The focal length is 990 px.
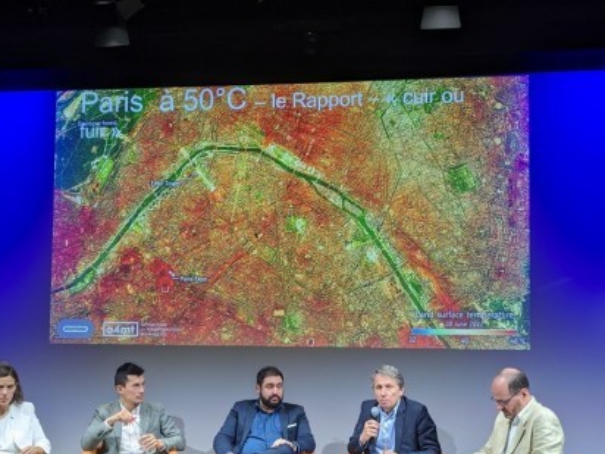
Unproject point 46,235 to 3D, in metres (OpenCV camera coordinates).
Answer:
(-1.84, 0.06, 7.06)

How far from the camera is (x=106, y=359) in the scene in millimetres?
6929

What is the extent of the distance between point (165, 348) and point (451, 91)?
2646 mm

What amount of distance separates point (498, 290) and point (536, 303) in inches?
11.2

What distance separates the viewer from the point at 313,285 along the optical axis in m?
6.69

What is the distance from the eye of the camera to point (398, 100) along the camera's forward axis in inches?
267

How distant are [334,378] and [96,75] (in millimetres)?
2757

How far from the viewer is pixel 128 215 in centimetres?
691

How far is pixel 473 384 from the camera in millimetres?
6598

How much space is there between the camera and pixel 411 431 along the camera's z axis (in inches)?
223

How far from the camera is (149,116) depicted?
22.9 feet

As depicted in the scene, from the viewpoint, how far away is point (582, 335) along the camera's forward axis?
653 centimetres

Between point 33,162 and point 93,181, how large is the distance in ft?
1.73

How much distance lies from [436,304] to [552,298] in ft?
2.50

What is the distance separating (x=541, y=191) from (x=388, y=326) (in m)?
1.36

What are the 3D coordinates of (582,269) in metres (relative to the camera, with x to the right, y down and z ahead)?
(1.84, 0.28, 6.57)

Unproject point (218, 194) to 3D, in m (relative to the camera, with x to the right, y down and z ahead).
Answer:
(-0.58, -0.22, 6.85)

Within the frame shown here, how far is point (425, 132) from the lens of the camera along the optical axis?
22.0 feet
